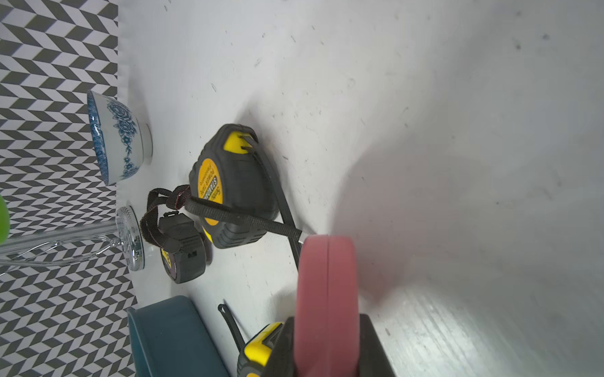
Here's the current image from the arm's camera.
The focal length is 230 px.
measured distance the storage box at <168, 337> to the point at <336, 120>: 299 mm
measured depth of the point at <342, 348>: 62 mm
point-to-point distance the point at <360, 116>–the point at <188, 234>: 201 mm
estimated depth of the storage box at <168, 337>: 265 mm
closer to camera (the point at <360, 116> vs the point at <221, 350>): the point at <360, 116>
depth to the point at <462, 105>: 78 mm
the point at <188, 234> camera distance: 229 mm
